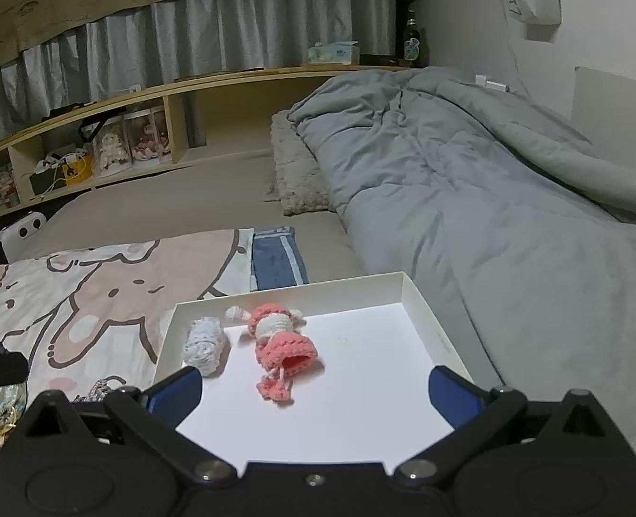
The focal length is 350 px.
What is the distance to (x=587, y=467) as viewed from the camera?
4.2 centimetres

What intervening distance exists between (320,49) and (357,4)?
340 millimetres

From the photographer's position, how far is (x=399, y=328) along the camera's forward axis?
0.443 metres

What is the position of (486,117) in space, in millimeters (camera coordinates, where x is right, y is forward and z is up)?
(359, 647, 308)

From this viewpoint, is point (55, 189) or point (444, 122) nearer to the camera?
point (444, 122)

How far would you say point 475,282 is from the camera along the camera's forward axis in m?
0.370

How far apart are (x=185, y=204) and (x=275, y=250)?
40.5 cm

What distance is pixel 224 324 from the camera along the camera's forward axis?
455 millimetres

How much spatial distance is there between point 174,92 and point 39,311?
0.814 meters

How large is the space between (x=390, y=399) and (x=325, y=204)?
56.5 cm

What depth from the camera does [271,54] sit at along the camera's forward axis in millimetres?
1231

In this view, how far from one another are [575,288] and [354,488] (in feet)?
1.131

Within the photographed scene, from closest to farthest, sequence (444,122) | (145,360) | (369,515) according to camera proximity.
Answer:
1. (369,515)
2. (145,360)
3. (444,122)

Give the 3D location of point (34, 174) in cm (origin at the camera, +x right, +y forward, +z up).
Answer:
(-115.9, 106.0, 36.8)

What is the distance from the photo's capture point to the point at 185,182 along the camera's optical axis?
102.5 cm

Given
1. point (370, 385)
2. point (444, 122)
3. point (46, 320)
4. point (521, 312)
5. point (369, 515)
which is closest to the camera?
point (369, 515)

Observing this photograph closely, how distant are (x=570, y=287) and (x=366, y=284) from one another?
263mm

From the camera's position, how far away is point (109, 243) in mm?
724

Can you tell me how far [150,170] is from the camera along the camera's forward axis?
112.2 cm

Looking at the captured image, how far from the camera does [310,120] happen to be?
0.814 meters

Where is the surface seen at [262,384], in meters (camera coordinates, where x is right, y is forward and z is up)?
(-0.060, 0.358, -0.135)

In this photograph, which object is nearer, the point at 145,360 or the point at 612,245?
the point at 612,245

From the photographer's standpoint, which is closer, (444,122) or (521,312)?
(521,312)
